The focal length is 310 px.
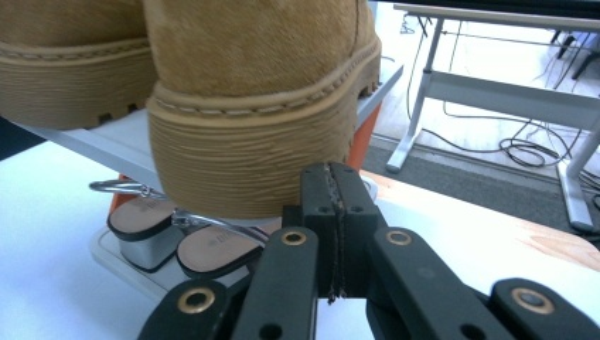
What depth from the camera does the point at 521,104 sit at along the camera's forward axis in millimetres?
1407

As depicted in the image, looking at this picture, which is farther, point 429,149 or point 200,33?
point 429,149

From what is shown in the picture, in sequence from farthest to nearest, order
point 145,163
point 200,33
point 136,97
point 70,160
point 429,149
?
point 429,149, point 70,160, point 136,97, point 145,163, point 200,33

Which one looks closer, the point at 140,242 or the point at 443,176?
the point at 140,242

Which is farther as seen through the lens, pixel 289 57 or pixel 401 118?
pixel 401 118

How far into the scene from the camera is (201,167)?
12.0 centimetres

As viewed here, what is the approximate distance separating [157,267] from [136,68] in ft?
0.615

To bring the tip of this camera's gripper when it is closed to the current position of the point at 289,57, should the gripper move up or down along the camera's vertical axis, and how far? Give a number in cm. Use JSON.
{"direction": "up", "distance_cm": 4.6}

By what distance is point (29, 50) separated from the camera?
165 mm

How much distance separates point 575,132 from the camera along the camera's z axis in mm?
1678

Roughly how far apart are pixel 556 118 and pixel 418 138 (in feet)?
2.014

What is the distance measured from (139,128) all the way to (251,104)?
114 mm

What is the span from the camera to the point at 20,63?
164mm

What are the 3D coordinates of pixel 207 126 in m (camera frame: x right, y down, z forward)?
(-0.033, -0.015, 0.111)

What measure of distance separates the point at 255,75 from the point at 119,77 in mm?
131

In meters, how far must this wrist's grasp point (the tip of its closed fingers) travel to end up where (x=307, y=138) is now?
0.020

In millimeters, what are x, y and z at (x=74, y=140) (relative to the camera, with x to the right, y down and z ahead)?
(-134, -17, 182)

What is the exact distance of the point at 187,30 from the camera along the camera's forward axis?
0.328 feet

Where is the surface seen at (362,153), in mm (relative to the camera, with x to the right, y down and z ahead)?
(51, -13, 249)

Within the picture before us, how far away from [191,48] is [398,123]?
1.908 meters

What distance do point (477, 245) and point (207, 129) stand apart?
333 mm

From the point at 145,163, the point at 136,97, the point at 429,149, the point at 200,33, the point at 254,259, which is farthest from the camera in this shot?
the point at 429,149

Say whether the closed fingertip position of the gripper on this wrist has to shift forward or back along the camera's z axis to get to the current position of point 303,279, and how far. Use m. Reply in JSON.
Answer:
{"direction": "back", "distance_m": 0.055}

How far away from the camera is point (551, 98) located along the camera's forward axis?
134.2 centimetres

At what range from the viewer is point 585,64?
7.469 feet

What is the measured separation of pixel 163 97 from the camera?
0.382 ft

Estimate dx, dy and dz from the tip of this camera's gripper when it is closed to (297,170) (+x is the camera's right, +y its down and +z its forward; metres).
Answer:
(-0.009, -0.006, 0.002)
